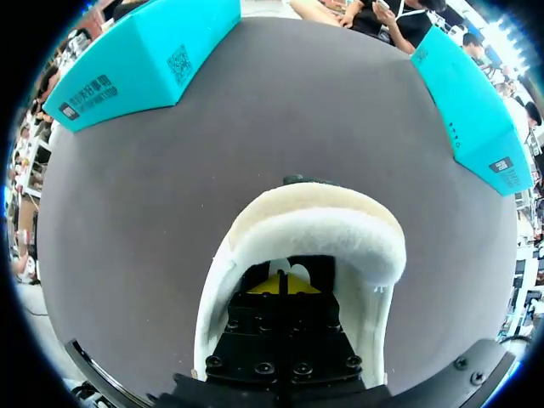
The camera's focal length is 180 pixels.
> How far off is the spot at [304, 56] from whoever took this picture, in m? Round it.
0.19 metres
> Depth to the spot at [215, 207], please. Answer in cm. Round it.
15 centimetres
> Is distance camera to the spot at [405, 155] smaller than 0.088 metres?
No
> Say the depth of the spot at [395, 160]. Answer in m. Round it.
0.17 metres
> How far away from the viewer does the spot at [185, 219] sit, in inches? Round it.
6 inches
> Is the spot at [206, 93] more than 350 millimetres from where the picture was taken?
No
